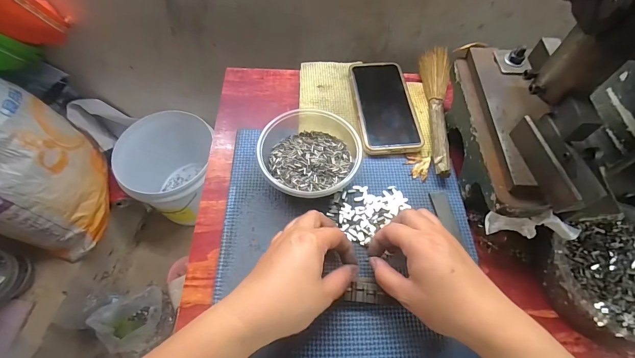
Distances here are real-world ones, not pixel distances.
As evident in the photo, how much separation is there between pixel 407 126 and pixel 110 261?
0.959 meters

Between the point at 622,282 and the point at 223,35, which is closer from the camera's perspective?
the point at 622,282

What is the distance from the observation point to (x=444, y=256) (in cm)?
25.6

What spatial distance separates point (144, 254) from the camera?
101.8cm

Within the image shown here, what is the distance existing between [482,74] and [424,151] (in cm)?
11.0

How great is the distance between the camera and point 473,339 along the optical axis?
0.764ft

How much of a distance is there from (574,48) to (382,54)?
0.415 meters

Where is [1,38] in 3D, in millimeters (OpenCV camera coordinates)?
(-624, -276, 631)

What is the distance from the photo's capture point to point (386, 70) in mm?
472

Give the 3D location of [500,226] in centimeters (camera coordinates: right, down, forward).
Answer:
(19.5, 5.0, 34.0)

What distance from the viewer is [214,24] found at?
2.186ft

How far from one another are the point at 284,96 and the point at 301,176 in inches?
6.49

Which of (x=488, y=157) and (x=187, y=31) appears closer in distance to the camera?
(x=488, y=157)

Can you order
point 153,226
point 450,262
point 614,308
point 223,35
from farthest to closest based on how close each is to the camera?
point 153,226, point 223,35, point 614,308, point 450,262

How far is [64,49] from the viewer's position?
772 millimetres

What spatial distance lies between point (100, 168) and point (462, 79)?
2.826 feet

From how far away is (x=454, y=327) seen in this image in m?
0.239

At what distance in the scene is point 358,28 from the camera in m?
0.605

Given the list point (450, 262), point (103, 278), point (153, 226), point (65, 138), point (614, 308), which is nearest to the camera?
point (450, 262)

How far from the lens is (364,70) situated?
1.535ft

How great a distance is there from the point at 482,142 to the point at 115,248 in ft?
3.348

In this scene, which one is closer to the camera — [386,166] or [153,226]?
[386,166]

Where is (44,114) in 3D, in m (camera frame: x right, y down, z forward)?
(-0.621, -0.147, 0.727)
